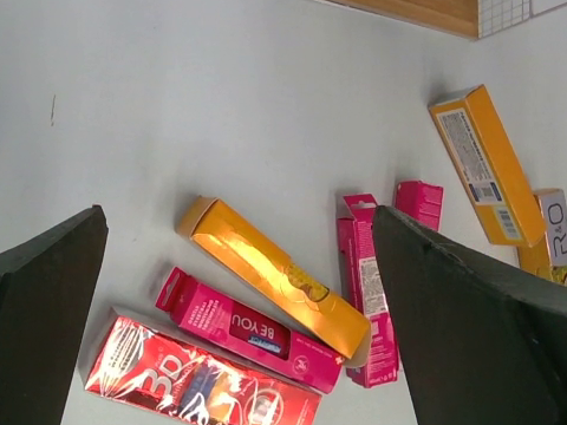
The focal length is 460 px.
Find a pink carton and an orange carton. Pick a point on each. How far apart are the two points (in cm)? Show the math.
Pink carton: pixel (200, 309), depth ~ 36.9 cm
Orange carton: pixel (468, 123), depth ~ 49.6 cm
Gap in the image plane ~ 32.1 cm
Depth gap = 49.6 - 36.9 = 12.7 cm
Distance = sqrt(gap in the image plane**2 + depth gap**2) = sqrt(32.1**2 + 12.7**2) = 34.5 cm
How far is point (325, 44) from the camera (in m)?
0.48
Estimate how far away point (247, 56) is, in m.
0.44
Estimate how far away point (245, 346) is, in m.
0.38
